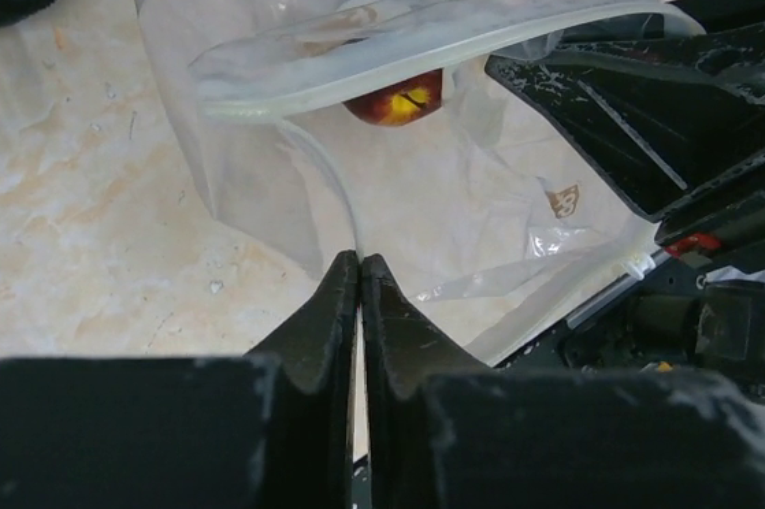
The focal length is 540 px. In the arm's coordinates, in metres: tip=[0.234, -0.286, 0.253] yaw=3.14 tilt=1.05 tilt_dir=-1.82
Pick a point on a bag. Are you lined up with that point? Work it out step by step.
Bag: pixel (459, 190)
Spot straight below the gripper: (234, 269)
Gap right in the image ≈ 0.173 m
Gap up in the image ≈ 0.061 m
Image right, in the arm's axes = (cos(yaw), sin(yaw)) = (cos(3.14), sin(3.14)) = (-1.000, 0.002)
Image up, in the arm's axes = (-sin(yaw), cos(yaw)) = (-0.002, -1.000)
Move = gap right × image right + gap up × image up = 0.173 × (-1.000, 0.002) + 0.061 × (-0.002, -1.000) = (-0.173, -0.061) m
Goal = tip + move = (0.234, -0.286) + (-0.173, -0.061) = (0.061, -0.347) m
Length of the move = √((-0.173)² + (-0.061)²) = 0.183 m
Lined up (within 0.02 m)? 0.183 ≥ 0.02, so no
